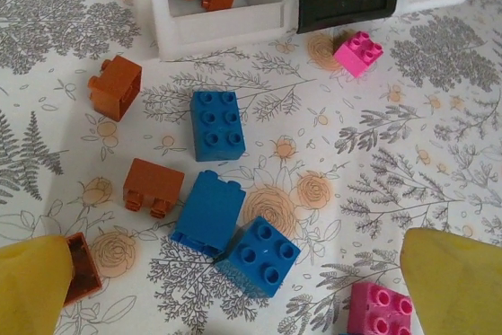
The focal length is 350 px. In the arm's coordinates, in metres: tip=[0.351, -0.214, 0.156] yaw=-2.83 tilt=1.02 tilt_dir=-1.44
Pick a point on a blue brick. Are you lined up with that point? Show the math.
Blue brick: pixel (206, 222)
Spot straight below the gripper: (170, 294)
Error right in the picture ~ 0.014 m
Error up in the picture ~ 0.036 m
Picture right, in the arm's axes = (cos(yaw), sin(yaw)) = (cos(-2.83), sin(-2.83)) = (-0.952, -0.307)
Picture up, in the arm's axes = (-sin(yaw), cos(yaw)) = (0.307, -0.952)
Move = error right * picture right + error up * picture up = 0.014 * (-0.952, -0.307) + 0.036 * (0.307, -0.952) = (-0.002, -0.039) m
Goal = tip + move = (0.351, -0.214) + (-0.002, -0.039) = (0.349, -0.253) m
Distance to move = sqrt((-0.002)**2 + (-0.039)**2) = 0.039 m
Lined up (within 0.02 m)? 0.039 >= 0.02, so no
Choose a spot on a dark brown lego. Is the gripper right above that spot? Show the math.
Dark brown lego: pixel (152, 186)
Spot straight below the gripper: (170, 294)
Error right in the picture ~ -0.020 m
Error up in the picture ~ 0.054 m
Picture right, in the arm's axes = (cos(yaw), sin(yaw)) = (cos(-2.83), sin(-2.83)) = (-0.952, -0.307)
Picture up, in the arm's axes = (-sin(yaw), cos(yaw)) = (0.307, -0.952)
Move = error right * picture right + error up * picture up = -0.020 * (-0.952, -0.307) + 0.054 * (0.307, -0.952) = (0.036, -0.045) m
Goal = tip + move = (0.351, -0.214) + (0.036, -0.045) = (0.387, -0.259) m
Distance to move = sqrt(0.036**2 + (-0.045)**2) = 0.058 m
Lined up (within 0.02 m)? 0.058 >= 0.02, so no
